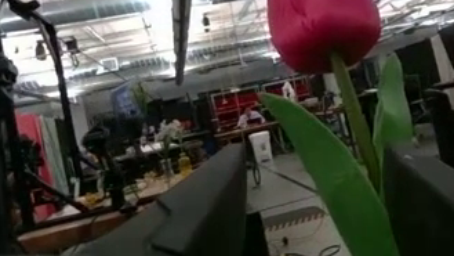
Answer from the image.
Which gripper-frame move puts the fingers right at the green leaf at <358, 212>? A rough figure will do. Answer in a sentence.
The move that takes the tool tip to the green leaf at <358, 212>, in its own frame, is 1cm right, 3cm down and 1cm forward.
